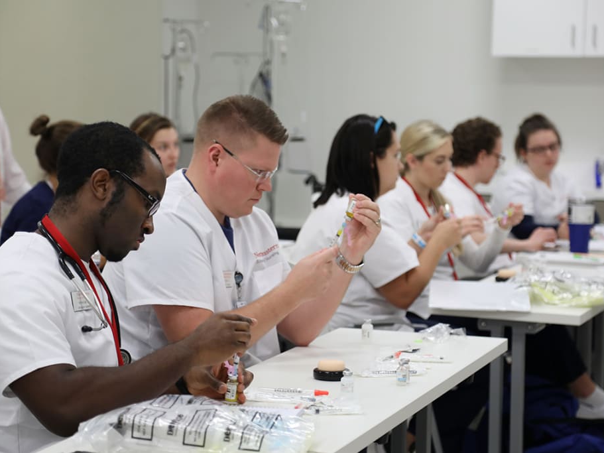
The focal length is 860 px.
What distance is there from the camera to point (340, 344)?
232cm

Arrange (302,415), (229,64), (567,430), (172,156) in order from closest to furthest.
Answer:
(302,415)
(567,430)
(172,156)
(229,64)

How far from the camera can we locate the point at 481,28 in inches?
273

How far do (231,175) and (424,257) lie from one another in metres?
1.21

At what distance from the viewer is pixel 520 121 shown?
6.87m

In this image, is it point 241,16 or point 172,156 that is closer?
point 172,156

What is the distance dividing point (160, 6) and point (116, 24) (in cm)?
52

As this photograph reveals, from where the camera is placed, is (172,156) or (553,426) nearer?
(553,426)

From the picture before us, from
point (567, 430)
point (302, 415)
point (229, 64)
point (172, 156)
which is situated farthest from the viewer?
point (229, 64)

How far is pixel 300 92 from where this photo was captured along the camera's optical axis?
6.31 m

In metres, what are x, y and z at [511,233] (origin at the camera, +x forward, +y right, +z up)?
(5.15, 1.26, -0.04)

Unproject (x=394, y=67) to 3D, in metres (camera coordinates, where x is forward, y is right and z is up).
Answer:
(7.28, 0.79, 1.35)

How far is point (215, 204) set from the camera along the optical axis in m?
2.13

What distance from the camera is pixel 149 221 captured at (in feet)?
5.26

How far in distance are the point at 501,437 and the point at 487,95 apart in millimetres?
4380

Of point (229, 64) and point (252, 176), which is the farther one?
point (229, 64)

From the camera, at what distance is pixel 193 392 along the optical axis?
5.64 ft

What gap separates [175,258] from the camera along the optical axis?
1.98 metres

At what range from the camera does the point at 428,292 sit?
3344 mm

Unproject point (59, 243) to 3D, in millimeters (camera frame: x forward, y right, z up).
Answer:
(1557, -441, -31)

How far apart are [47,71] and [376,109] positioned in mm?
2934

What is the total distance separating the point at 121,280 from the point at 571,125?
539 cm

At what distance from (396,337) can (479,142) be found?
2500 mm
